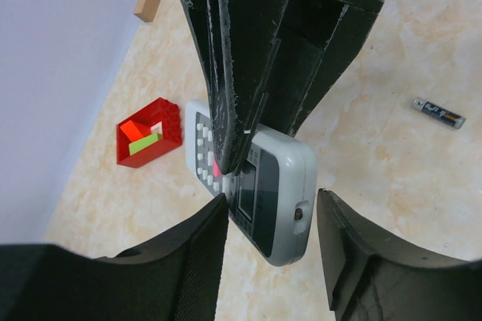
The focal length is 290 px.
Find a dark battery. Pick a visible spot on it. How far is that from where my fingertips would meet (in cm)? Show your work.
Where the fingertips would meet: pixel (276, 198), depth ~ 14.9 cm
Dark battery: pixel (450, 118), depth ~ 23.3 cm
Ahead = object depth - fingertip depth = 23.3 - 14.9 = 8.4 cm
Right of the fingertips ~ 14.1 cm
Down from the fingertips ~ -5.3 cm
Distance = sqrt(ahead**2 + right**2 + down**2) = sqrt(8.4**2 + 14.1**2 + (-5.3)**2) = 17.2 cm
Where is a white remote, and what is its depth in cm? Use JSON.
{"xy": [270, 193], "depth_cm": 11.3}
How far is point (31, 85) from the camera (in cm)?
46.0
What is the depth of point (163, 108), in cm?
38.5
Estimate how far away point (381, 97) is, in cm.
27.3
